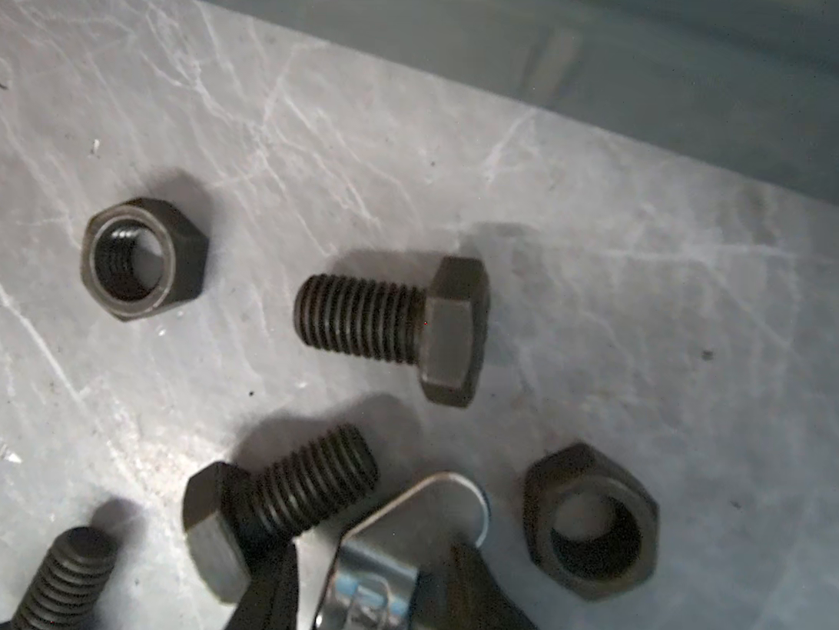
### Which way along the left-right axis of the frame is the black screw at (280, 507) from the hand?
left

### In the image, is the black screw at (280, 507) up or down from the silver wing nut at (369, 618)?
up

